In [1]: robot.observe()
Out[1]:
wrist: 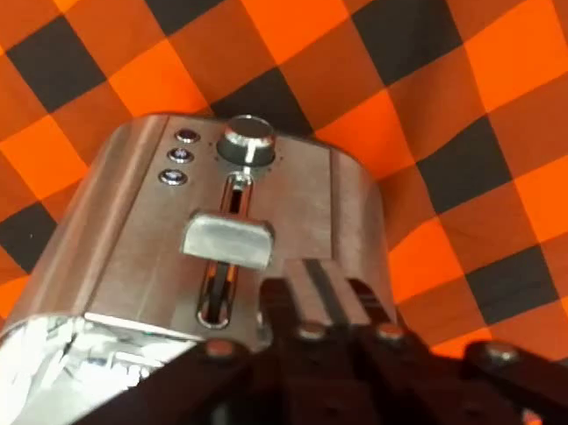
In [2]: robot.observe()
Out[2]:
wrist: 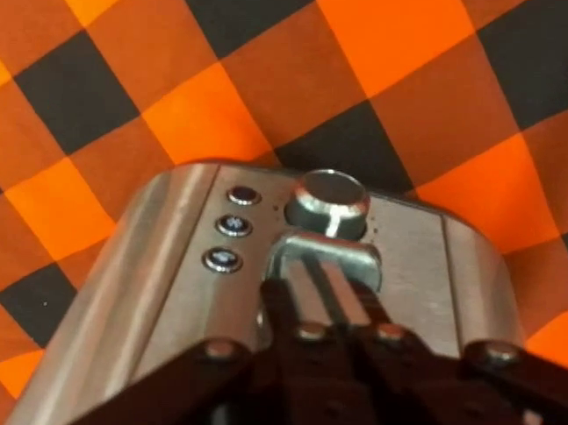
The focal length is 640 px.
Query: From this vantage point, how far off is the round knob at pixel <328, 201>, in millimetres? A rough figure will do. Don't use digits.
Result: One hundred ninety-nine millimetres
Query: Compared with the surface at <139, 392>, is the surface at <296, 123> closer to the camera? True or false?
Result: False
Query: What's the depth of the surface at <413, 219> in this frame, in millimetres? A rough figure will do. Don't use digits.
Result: Two hundred twenty-six millimetres
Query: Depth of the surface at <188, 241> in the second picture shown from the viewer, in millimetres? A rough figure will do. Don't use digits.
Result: One hundred ninety-seven millimetres
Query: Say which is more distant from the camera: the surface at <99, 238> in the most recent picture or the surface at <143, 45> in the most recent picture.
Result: The surface at <99, 238> in the most recent picture
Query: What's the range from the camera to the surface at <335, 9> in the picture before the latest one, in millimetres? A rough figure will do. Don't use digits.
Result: Three hundred nine millimetres
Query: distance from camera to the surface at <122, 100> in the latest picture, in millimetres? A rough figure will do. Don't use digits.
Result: Two hundred fifty-four millimetres
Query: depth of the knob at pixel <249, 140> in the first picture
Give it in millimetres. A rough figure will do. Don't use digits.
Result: Two hundred eighty millimetres
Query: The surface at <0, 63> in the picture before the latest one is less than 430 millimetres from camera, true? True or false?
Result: True
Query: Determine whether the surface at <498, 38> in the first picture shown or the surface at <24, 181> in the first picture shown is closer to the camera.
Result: The surface at <498, 38> in the first picture shown
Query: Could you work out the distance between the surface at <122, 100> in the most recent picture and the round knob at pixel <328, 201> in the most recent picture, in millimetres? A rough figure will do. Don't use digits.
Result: One hundred four millimetres
